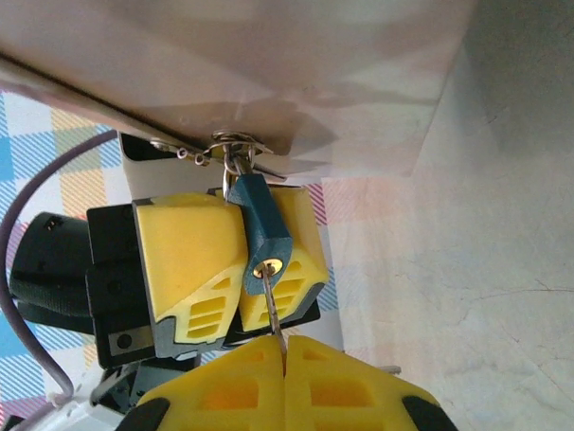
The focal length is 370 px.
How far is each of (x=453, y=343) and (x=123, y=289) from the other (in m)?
0.21

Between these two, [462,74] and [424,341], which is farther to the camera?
[424,341]

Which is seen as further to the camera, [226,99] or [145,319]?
[145,319]

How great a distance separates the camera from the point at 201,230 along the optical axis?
0.10 m

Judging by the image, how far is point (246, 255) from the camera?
0.312 ft

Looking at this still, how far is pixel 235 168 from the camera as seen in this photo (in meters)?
0.11

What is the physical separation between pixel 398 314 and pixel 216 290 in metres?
0.29

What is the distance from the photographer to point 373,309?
44.3 centimetres

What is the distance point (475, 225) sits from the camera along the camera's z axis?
20.6 centimetres

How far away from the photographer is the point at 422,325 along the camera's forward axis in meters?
0.30

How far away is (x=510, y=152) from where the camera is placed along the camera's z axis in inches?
6.71

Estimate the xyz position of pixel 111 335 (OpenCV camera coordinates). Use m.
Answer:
(-0.073, 0.050, 0.151)

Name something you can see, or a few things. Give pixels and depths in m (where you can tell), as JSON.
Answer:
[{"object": "thin metal key", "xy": [274, 309]}, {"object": "purple cable", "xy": [2, 256]}, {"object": "small dark teal padlock", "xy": [260, 219], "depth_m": 0.092}, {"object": "pink floral tin", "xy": [263, 62]}]

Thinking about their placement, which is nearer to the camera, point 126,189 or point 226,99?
point 226,99

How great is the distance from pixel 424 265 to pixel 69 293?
0.24 meters

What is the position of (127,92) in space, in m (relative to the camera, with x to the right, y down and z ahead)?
(-0.035, -0.027, 0.081)

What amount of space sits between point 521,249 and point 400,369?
0.784 ft

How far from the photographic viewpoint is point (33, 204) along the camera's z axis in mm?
727
